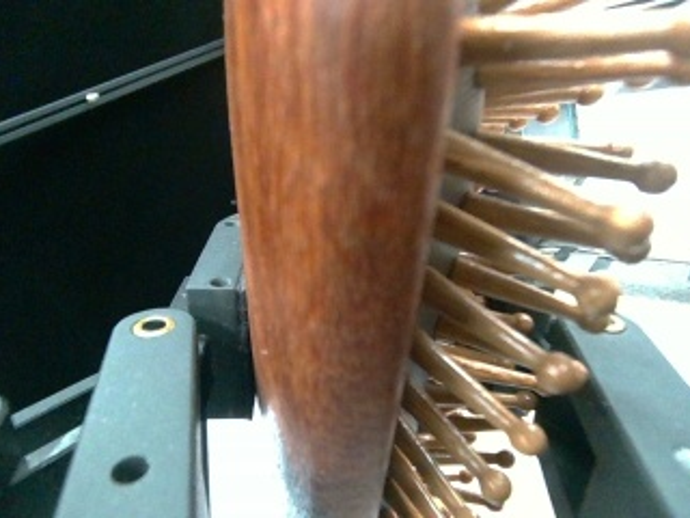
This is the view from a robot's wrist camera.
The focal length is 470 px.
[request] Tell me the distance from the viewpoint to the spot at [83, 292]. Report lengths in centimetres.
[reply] The spot at [83, 292] sits about 112.0 cm away.
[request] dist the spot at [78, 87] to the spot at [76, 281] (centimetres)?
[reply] Just about 45.4 cm.
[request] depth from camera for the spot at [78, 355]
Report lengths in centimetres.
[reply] That's 114.4 cm.
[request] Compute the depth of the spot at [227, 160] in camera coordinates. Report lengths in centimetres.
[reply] It's about 128.8 cm away.
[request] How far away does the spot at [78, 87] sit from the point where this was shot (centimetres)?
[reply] The depth is 100.1 cm.
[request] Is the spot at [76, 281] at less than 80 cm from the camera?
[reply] nope
